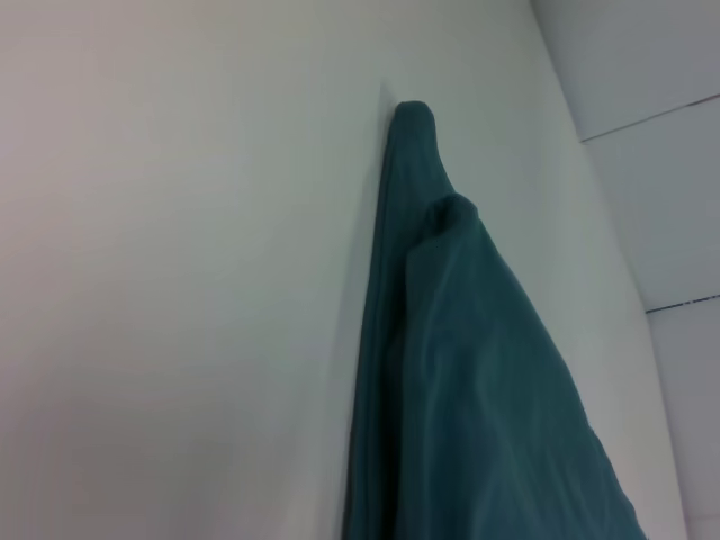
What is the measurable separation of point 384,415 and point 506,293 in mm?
107

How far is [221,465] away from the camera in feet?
0.501

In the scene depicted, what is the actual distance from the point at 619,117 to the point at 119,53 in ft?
3.064

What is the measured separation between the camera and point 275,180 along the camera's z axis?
0.206 meters

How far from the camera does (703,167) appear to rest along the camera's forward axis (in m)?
1.002

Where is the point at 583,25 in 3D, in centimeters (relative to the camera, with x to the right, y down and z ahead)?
(29.8, -32.2, 89.5)

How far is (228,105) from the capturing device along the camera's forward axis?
0.638 feet

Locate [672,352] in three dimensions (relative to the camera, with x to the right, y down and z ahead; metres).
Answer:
(0.524, 0.129, 1.135)

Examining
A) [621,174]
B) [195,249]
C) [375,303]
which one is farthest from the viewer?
[621,174]

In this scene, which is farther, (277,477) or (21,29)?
(277,477)

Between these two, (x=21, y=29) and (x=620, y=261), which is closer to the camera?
(x=21, y=29)

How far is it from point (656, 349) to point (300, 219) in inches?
42.82

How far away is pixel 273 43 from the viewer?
0.229 meters

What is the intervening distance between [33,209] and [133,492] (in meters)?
0.055

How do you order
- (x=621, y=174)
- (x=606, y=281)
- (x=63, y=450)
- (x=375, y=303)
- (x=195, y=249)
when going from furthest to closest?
(x=621, y=174)
(x=606, y=281)
(x=375, y=303)
(x=195, y=249)
(x=63, y=450)

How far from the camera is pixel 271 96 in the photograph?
0.714 feet

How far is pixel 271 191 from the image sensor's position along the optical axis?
0.202m

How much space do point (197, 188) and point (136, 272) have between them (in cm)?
3.4

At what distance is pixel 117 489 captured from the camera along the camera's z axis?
0.415 ft

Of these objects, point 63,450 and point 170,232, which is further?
point 170,232

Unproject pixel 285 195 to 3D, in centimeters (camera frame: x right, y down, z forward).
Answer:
(-2.1, -2.4, 20.9)

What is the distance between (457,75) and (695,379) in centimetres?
84.3

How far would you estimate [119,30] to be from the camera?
0.528ft
